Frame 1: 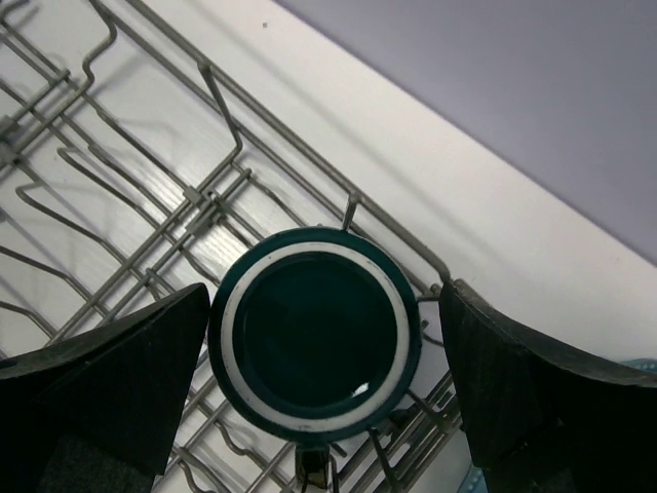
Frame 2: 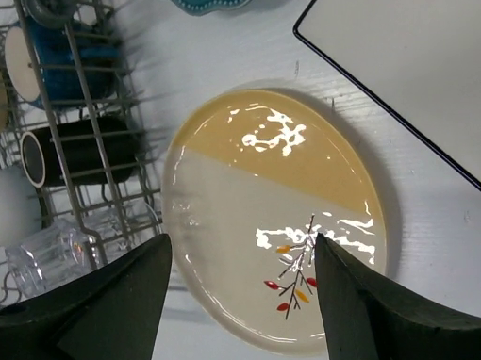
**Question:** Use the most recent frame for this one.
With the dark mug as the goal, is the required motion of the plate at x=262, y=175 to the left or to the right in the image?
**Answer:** left

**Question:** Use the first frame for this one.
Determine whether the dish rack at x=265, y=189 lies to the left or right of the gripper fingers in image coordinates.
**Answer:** left

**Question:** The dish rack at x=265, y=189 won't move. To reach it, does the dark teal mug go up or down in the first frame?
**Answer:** up

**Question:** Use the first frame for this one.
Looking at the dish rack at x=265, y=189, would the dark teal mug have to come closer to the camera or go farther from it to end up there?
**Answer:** farther

